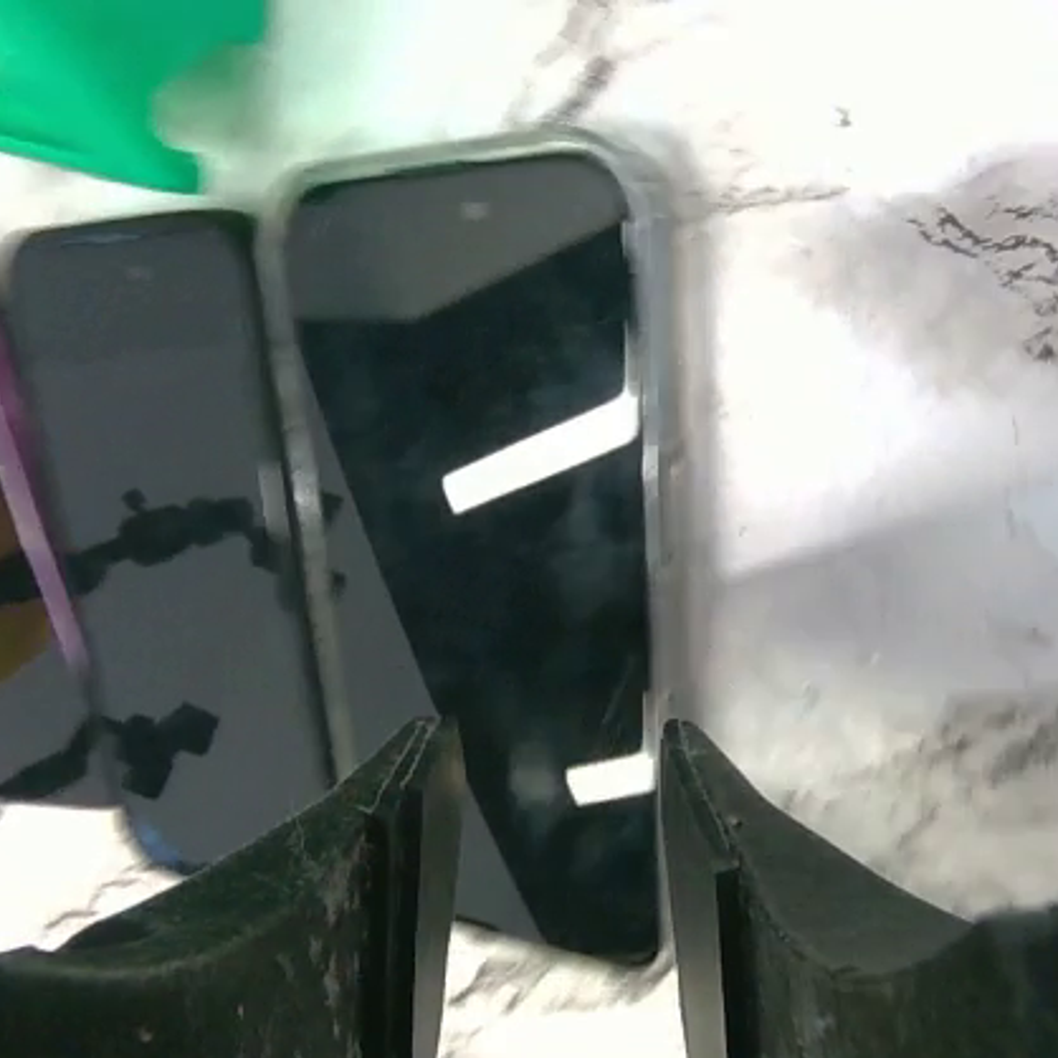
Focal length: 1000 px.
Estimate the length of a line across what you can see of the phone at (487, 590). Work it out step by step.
Real size ~ 14.5 cm
Edges: (457, 148), (511, 931)
Size in the image = sqrt((511 - 457)**2 + (931 - 148)**2) = 785 px
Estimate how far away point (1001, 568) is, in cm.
14.7
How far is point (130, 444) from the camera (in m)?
0.208
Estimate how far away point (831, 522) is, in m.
0.157
